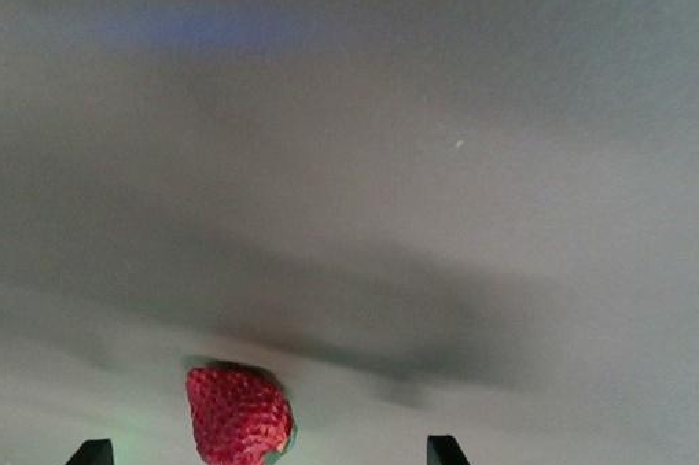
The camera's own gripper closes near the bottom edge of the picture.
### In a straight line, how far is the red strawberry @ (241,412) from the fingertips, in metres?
approximately 0.015 metres

